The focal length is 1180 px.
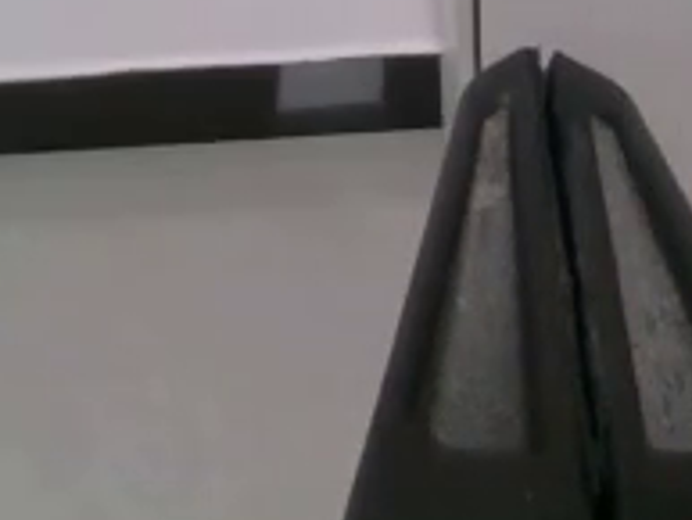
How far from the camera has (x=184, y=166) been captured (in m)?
0.82

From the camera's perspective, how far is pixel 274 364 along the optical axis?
71.2cm

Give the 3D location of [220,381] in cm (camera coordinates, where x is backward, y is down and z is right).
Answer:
(-70.8, 7.1, -7.4)

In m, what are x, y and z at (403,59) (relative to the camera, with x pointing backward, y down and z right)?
(-0.796, -0.139, 0.038)

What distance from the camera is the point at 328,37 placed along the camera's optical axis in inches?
31.16

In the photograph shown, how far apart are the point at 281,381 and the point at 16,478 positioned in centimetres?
15.5

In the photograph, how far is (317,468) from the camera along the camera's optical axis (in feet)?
2.19

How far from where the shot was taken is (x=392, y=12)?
780 millimetres

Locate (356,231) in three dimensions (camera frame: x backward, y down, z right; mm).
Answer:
(-769, -20, 6)

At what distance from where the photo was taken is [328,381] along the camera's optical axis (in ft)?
2.30

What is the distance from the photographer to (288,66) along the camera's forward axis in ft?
2.62

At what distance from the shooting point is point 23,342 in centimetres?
73.6

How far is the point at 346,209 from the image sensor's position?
0.78 m
